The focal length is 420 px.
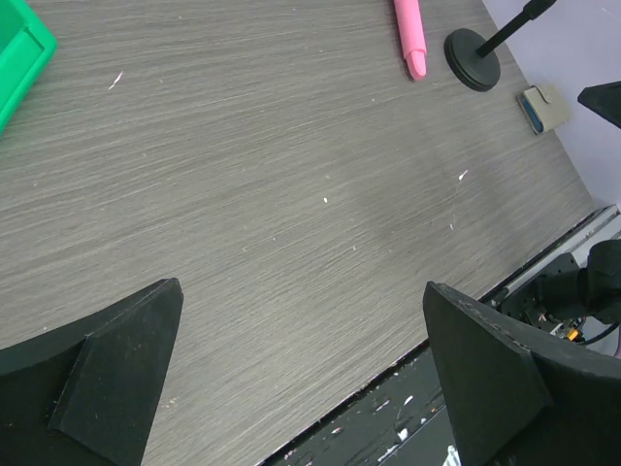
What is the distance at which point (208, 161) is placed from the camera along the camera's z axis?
41.6 centimetres

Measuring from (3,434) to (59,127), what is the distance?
1.201ft

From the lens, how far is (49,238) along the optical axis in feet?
1.091

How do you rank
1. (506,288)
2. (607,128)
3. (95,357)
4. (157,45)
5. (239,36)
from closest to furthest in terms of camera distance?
(95,357) < (157,45) < (239,36) < (506,288) < (607,128)

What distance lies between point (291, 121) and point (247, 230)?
0.477ft

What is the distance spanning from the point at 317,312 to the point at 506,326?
0.332 metres

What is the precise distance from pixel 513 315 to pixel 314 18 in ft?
1.518

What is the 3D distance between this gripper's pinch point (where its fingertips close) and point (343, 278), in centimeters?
30.2

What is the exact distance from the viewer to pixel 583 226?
0.687 m

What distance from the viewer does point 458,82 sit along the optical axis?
64.9 cm

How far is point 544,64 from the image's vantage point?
746 mm

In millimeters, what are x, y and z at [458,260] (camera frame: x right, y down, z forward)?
(188, 35, 534)

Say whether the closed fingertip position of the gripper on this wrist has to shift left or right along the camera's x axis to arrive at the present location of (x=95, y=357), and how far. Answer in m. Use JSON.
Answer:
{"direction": "left", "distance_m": 0.042}

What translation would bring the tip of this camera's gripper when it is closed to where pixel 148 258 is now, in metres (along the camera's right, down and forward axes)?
(-0.137, 0.004, 0.214)

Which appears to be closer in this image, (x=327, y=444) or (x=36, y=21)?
(x=36, y=21)

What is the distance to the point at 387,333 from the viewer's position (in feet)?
1.486

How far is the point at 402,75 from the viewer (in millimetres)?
592

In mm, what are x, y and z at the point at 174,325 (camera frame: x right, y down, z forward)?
(-47, 32, 143)

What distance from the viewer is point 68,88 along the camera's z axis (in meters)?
0.375

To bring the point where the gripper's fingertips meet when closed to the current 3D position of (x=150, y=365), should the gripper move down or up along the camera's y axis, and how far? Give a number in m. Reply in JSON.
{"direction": "down", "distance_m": 0.020}

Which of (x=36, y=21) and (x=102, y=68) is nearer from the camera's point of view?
(x=36, y=21)

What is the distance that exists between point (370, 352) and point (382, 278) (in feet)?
0.277

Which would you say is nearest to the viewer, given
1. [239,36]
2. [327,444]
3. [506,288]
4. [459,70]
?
[327,444]

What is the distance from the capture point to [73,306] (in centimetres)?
32.7

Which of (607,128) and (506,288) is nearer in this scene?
(506,288)

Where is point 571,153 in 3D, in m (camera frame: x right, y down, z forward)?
(0.480, -0.146, 0.770)

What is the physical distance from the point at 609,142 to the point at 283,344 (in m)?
0.687
